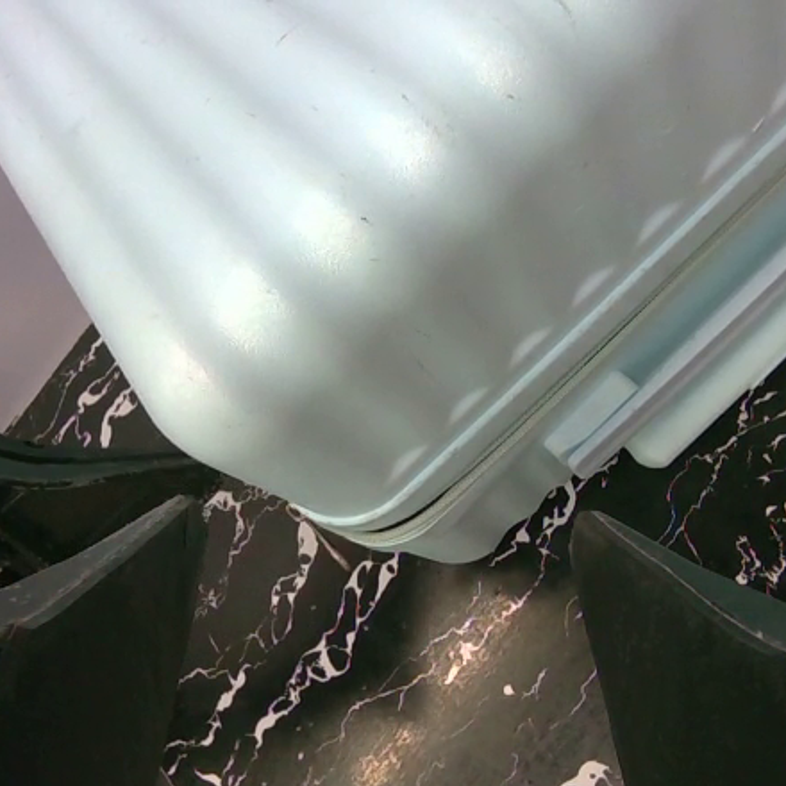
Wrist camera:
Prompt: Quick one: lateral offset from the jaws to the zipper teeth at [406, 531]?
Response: Right 1.0 centimetres

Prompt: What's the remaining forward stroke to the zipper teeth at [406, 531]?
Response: 7.5 centimetres

